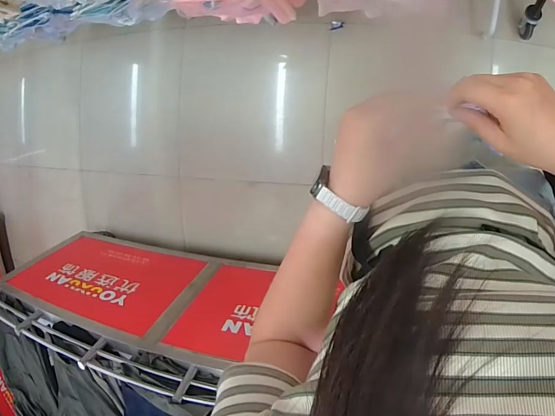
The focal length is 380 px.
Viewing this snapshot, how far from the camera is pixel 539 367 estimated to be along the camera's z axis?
0.163 m

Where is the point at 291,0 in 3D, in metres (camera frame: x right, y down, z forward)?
(0.003, -0.520, 0.858)

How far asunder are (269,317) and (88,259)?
49.79 inches

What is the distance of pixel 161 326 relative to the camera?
102.3cm

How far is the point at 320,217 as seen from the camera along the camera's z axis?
346mm

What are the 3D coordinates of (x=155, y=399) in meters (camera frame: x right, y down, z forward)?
(-0.324, 0.441, 0.779)

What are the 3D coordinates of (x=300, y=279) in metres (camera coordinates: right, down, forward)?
(0.021, 0.071, 0.373)

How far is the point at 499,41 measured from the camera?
43.33 inches

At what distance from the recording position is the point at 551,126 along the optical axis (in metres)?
0.220

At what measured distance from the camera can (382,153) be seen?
312 millimetres

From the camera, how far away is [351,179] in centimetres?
32.3

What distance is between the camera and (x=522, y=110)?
226 mm

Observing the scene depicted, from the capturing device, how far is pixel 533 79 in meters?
0.231
